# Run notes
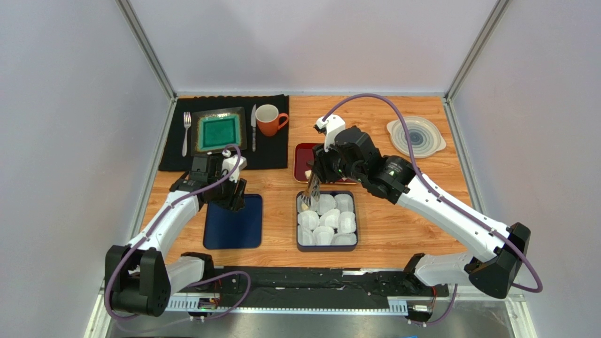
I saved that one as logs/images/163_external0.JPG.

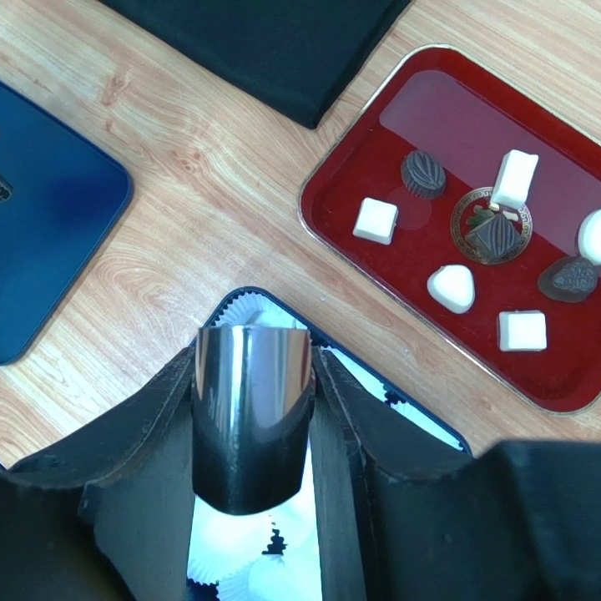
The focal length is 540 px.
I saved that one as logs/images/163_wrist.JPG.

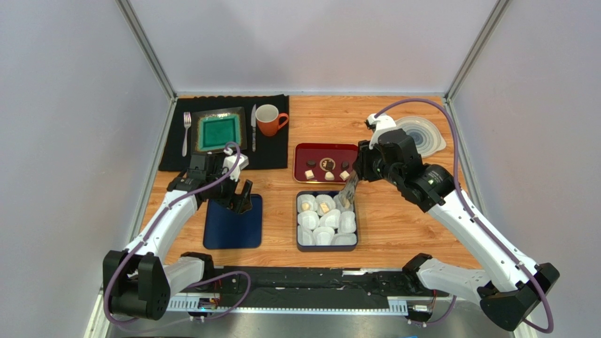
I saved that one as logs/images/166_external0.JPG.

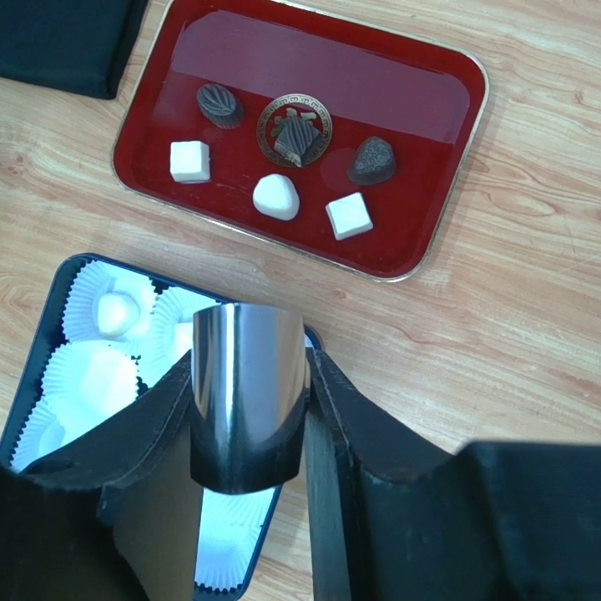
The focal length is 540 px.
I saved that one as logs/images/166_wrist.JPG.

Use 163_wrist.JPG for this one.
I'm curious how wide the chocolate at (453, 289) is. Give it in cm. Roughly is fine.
approx. 3 cm

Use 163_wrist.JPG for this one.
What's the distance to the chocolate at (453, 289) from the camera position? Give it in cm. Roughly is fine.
approx. 36 cm

